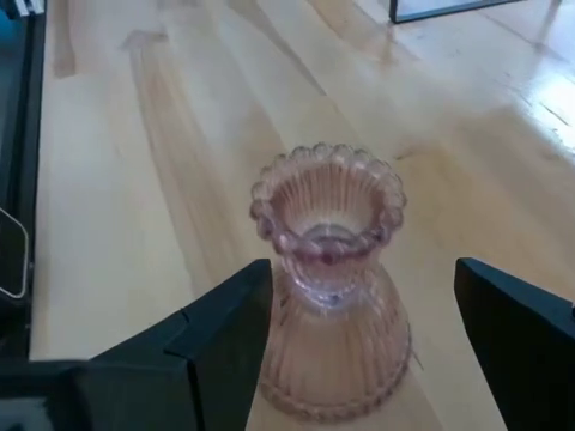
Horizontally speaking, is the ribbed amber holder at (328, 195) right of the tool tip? No.
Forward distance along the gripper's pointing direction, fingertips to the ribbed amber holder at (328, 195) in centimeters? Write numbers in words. One centimetre.
